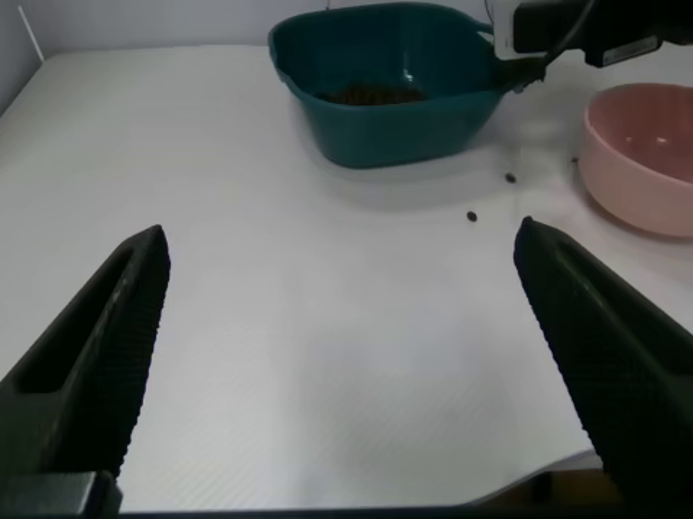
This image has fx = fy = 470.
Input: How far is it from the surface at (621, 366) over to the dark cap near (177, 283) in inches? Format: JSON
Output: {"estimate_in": null}
Input: What is the direct line distance between the round pink bowl near (676, 158) and the surface at (52, 194) in inches? Format: JSON
Output: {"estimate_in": 21.6}
